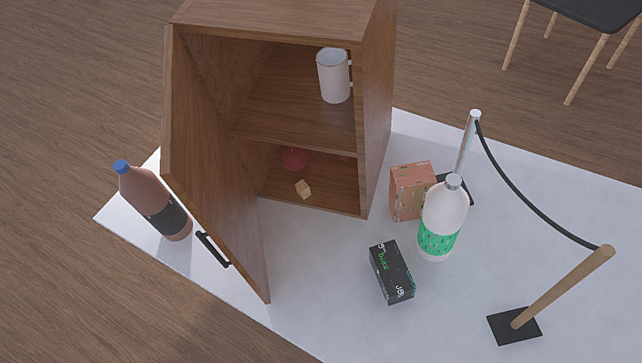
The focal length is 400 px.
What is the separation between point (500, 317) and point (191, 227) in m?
0.818

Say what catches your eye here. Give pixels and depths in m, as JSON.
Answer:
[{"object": "mug", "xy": [334, 75], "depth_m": 0.839}, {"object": "block", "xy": [303, 189], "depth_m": 1.077}, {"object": "bottle", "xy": [442, 218], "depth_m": 0.799}]

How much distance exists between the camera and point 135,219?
115.8cm

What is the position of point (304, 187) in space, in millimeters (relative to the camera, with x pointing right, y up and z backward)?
(-44, -16, -1081)

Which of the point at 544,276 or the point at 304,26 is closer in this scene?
the point at 304,26

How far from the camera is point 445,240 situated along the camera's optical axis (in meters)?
0.878

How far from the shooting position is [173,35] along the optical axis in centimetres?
65.7

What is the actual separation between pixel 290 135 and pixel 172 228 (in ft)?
1.413

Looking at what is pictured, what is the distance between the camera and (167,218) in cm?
100.9

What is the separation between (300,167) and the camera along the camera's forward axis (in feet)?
3.691

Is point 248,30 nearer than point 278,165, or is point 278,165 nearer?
point 248,30

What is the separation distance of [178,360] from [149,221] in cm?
84.7

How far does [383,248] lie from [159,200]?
0.551 meters

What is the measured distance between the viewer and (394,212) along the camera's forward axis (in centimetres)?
100.9

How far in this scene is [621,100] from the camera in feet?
6.621

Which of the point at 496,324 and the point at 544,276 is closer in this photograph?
the point at 496,324

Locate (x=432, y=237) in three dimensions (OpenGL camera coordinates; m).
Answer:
(0.250, -0.126, -0.884)

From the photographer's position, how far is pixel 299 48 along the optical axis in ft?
3.385
